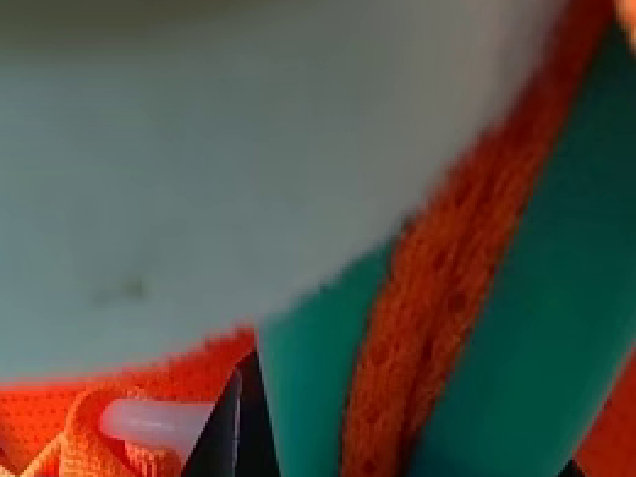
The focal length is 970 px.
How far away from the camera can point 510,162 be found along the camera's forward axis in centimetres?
6.7

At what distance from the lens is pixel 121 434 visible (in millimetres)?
119

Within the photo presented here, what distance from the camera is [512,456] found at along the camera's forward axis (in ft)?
0.25

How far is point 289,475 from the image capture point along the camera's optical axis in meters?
0.08

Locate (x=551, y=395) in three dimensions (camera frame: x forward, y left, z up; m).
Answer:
(0.074, -0.018, -0.012)

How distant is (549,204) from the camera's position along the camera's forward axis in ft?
0.22

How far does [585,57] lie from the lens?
0.206 feet

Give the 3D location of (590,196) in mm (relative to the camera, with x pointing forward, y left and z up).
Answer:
(66, -18, 3)

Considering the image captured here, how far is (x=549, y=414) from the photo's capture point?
75 mm

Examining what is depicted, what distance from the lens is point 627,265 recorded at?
68mm

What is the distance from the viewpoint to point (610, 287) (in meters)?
0.07

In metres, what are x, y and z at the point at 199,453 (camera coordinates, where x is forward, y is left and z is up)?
(0.092, 0.012, -0.021)
